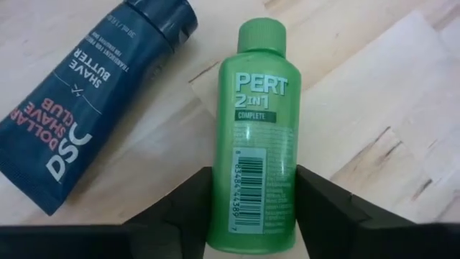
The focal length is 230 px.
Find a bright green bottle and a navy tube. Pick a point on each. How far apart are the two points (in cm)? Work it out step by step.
Bright green bottle: pixel (256, 137), depth ≈ 8.1 cm
Navy tube: pixel (85, 108), depth ≈ 8.5 cm
Difference across the image ≈ 6.3 cm
Depth difference = 8.5 - 8.1 = 0.4 cm
Straight-line distance = √(difference across the image² + depth difference²) = √(6.3² + 0.4²) = 6.3 cm
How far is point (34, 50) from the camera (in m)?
0.101
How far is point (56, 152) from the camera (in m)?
0.084
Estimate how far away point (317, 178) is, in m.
0.090
